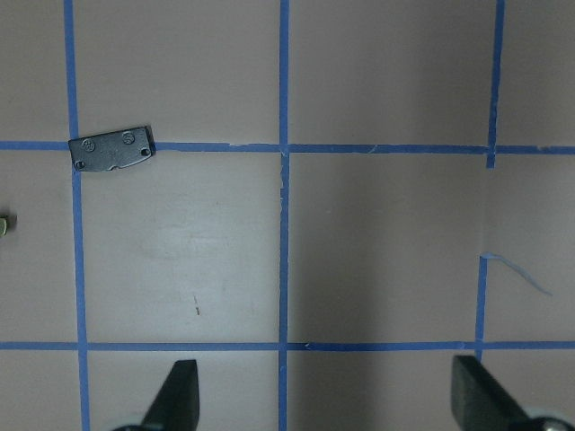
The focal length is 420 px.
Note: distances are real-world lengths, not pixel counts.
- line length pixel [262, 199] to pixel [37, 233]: 26.5 cm.
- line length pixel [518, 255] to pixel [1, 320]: 62.4 cm.
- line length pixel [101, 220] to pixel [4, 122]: 15.4 cm.
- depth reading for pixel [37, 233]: 48.4 cm.
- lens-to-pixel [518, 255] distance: 50.1 cm.
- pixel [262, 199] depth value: 48.7 cm.
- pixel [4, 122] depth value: 47.0 cm.
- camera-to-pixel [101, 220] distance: 48.5 cm.
